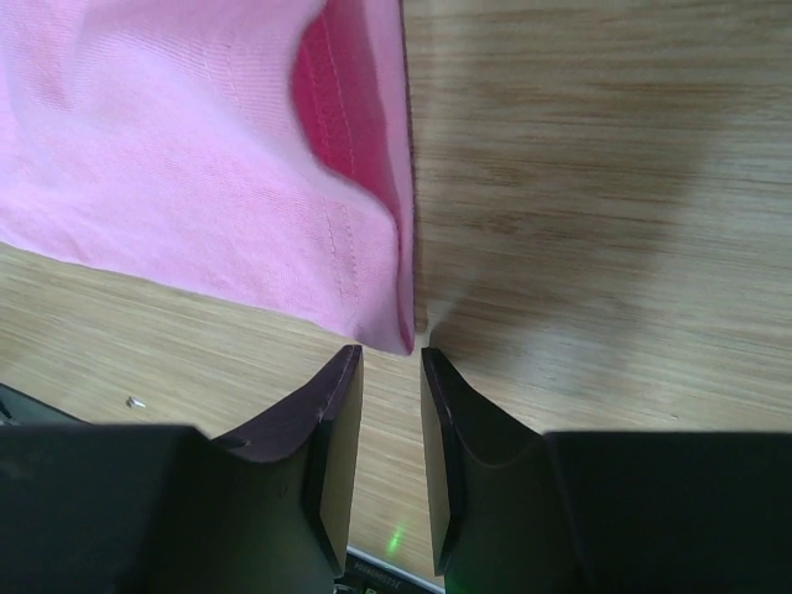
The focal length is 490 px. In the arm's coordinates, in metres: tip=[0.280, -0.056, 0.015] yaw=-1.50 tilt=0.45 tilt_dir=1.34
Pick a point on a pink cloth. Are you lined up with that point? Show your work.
Pink cloth: at (213, 147)
Going straight down, the gripper lands at: (389, 354)
Offset right in the picture ~ -0.051 m
Offset up in the picture ~ 0.057 m
Picture right, in the arm's axes = (cos(yaw), sin(yaw)) = (cos(-1.50), sin(-1.50)) = (0.071, -0.997)
Picture up, in the arm's axes = (-sin(yaw), cos(yaw)) = (0.997, 0.071)
Move = offset right * picture right + offset up * picture up = -0.051 * (0.071, -0.997) + 0.057 * (0.997, 0.071) = (0.053, 0.055) m
Goal = tip + move = (0.280, -0.056) + (0.053, 0.055) = (0.333, -0.001) m
Length of the move = sqrt(0.053**2 + 0.055**2) = 0.076 m
Lined up (within 0.02 m)? 0.076 >= 0.02, so no
